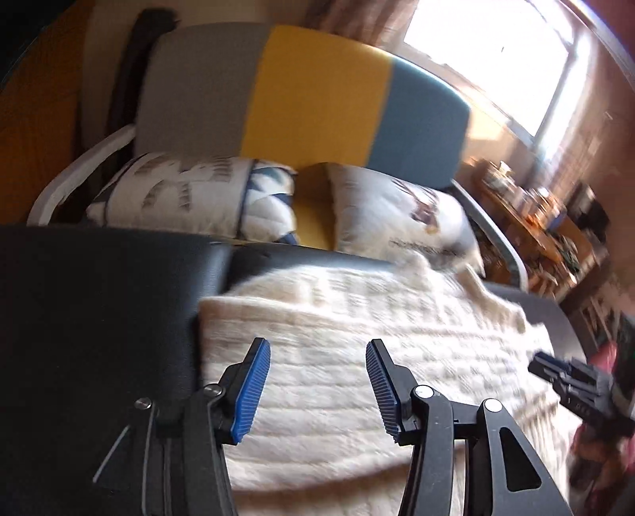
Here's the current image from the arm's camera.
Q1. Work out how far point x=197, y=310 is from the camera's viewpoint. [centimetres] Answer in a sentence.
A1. The photo places point x=197, y=310 at a depth of 18.3 centimetres.

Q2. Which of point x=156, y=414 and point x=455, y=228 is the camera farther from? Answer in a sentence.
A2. As for point x=156, y=414 and point x=455, y=228, the farther away is point x=455, y=228.

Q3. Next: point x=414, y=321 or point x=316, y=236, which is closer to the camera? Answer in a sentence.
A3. Of point x=414, y=321 and point x=316, y=236, the camera is closer to point x=414, y=321.

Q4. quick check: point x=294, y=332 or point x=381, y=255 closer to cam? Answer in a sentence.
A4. Checking point x=294, y=332 against point x=381, y=255, the one with less depth is point x=294, y=332.

